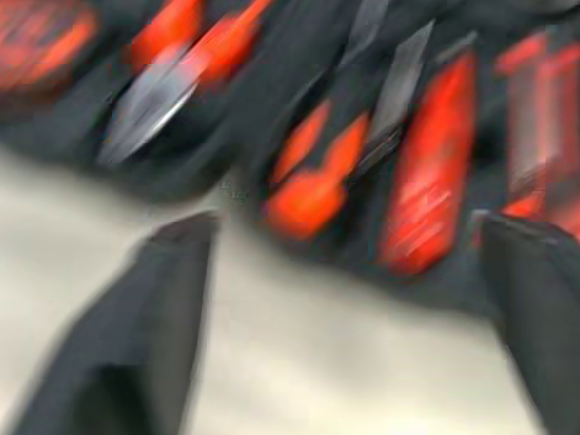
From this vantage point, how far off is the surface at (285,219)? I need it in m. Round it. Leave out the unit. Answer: 0.17
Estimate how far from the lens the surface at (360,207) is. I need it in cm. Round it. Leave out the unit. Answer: 17
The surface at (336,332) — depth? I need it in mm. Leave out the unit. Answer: 165
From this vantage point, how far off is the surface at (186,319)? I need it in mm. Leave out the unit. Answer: 79
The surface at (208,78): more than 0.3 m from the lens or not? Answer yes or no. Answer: no
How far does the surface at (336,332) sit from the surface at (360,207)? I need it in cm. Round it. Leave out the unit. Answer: 4
